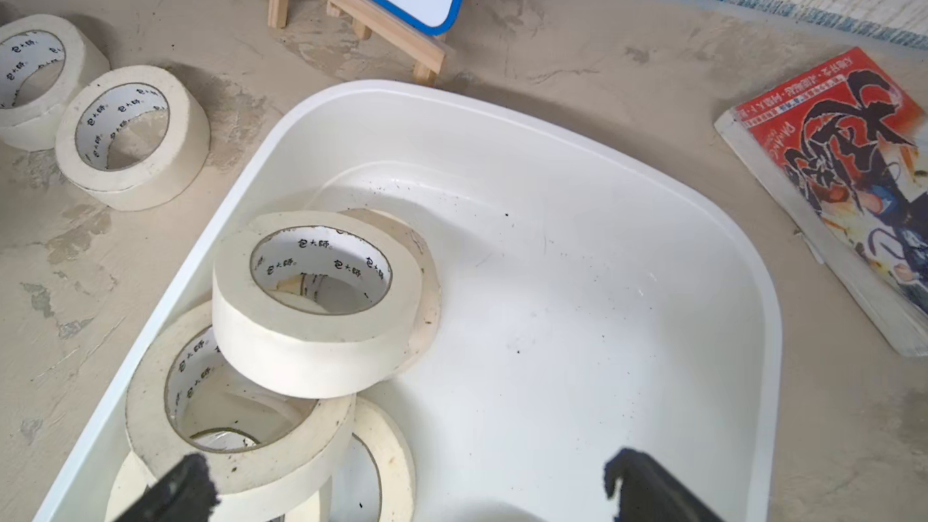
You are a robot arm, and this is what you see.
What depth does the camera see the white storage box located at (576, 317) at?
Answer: around 33.8 centimeters
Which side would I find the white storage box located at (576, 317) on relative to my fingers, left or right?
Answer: right
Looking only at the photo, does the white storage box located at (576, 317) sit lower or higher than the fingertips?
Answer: higher
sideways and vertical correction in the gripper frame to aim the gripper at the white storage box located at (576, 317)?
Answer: right 12.1 centimeters, down 11.9 centimeters
